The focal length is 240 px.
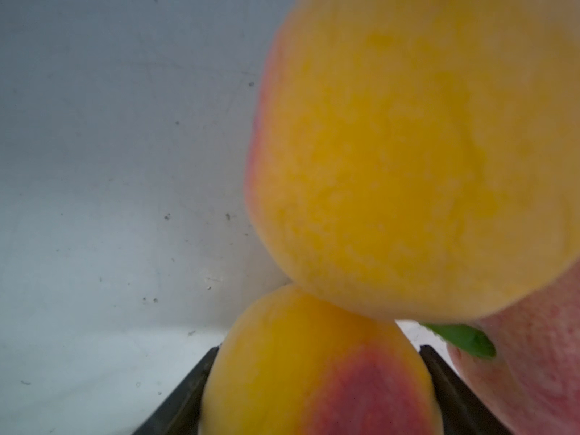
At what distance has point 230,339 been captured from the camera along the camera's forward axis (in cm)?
8.3

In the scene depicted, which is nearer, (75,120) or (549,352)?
(549,352)

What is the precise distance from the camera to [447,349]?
4.95 inches

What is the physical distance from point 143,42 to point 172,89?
0.60 inches

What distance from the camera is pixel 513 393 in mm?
74

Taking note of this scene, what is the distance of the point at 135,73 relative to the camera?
91 mm

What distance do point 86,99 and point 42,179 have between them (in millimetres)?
32

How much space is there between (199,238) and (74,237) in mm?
46

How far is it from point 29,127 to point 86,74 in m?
0.027

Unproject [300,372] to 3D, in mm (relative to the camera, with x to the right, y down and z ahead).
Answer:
(3, 37, 63)

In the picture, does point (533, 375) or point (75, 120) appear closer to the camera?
point (533, 375)

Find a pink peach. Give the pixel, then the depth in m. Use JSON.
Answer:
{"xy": [562, 338], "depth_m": 0.060}

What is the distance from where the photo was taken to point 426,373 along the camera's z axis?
0.069 meters

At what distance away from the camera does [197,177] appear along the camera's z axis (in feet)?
0.331

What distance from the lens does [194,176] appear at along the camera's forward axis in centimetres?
10.1

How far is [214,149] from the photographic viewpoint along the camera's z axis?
9.8 centimetres

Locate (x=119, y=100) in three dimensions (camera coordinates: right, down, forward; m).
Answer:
(-0.059, -0.038, 0.094)

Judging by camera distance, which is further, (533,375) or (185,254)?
(185,254)
